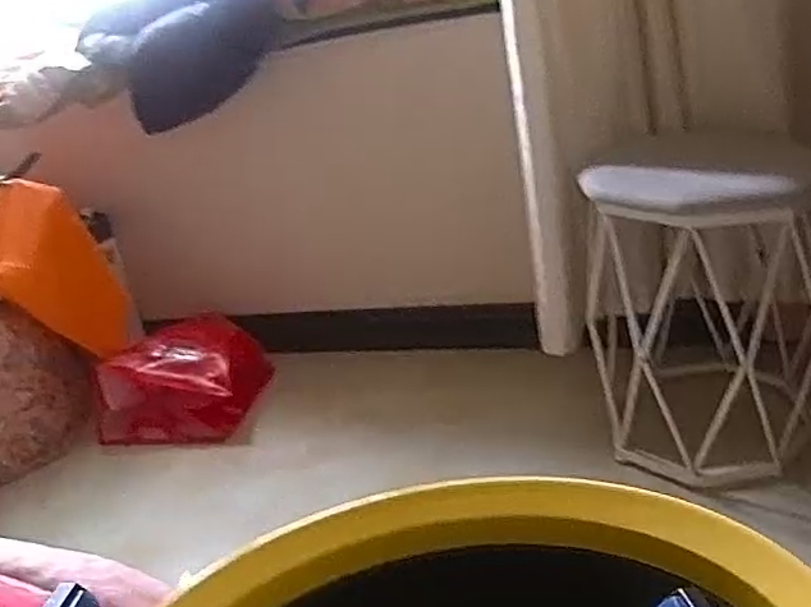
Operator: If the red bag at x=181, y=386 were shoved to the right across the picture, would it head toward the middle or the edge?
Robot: The middle.
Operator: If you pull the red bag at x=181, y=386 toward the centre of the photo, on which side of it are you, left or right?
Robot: Right.
